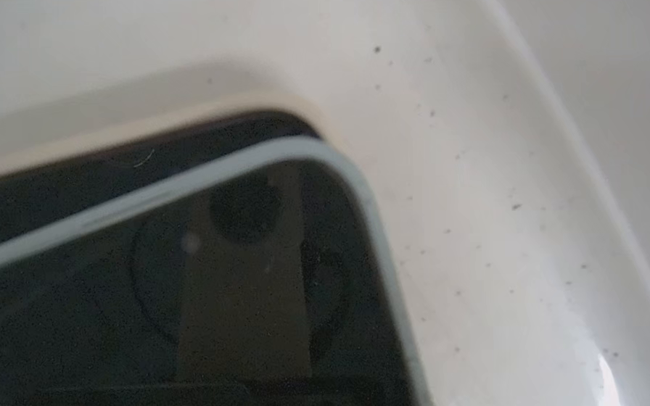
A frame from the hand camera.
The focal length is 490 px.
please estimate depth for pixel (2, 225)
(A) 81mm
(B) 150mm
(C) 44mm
(A)
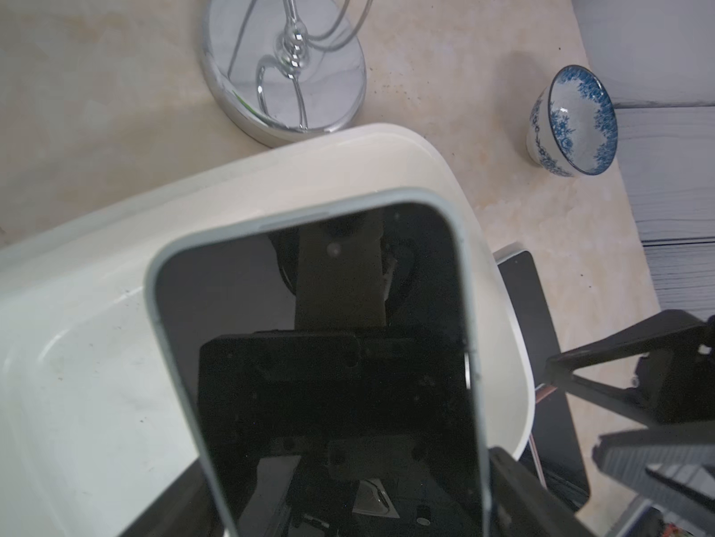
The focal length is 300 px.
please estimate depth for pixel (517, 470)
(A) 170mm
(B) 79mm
(B)
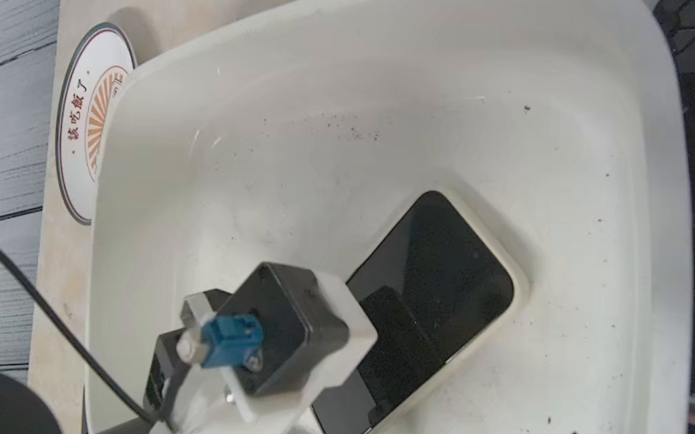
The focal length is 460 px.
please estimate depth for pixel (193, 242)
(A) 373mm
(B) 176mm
(A)
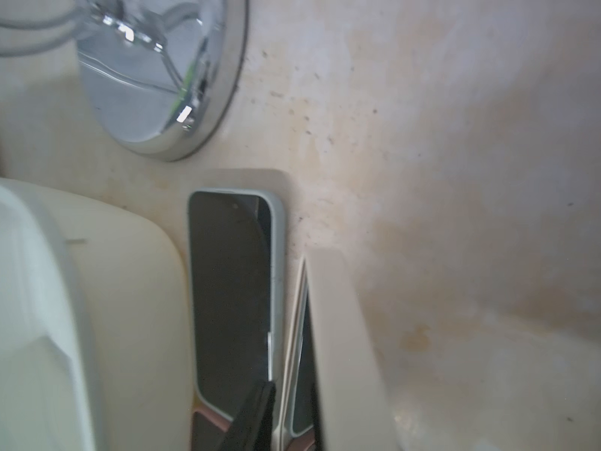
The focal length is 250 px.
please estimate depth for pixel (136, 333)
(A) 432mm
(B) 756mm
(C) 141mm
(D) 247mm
(C)
